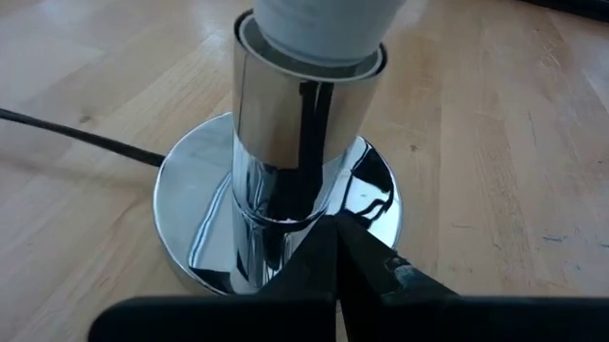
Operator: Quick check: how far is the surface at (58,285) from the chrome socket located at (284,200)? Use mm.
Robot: 106 mm.
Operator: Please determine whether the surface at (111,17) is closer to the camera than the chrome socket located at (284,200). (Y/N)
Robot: N.
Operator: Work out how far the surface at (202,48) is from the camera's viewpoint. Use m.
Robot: 0.247 m.
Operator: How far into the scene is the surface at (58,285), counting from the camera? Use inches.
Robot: 5.1 in.
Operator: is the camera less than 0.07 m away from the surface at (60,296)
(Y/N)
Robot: N.
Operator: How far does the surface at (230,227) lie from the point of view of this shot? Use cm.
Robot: 13.9 cm.
